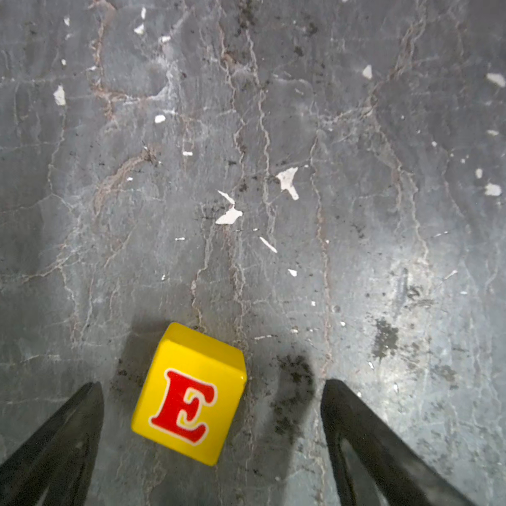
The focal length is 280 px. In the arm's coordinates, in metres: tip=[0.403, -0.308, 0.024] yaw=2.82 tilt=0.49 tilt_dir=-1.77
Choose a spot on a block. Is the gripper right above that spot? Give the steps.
Block: pixel (192, 391)
Where the gripper would land: (212, 402)
Error right in the image ~ -0.005 m
Error up in the image ~ 0.009 m
Image right, in the arm's axes = (cos(yaw), sin(yaw)) = (cos(2.82), sin(2.82)) = (-0.949, 0.316)
Image up, in the arm's axes = (-sin(yaw), cos(yaw)) = (-0.316, -0.949)
Move = error right * image right + error up * image up = -0.005 * (-0.949, 0.316) + 0.009 * (-0.316, -0.949) = (0.002, -0.010) m
New position = tip + move = (0.403, -0.308) + (0.002, -0.010) = (0.405, -0.318) m
Distance to move = sqrt(0.002**2 + (-0.010)**2) = 0.010 m
Lined up (within 0.02 m)? 0.010 < 0.02, so yes
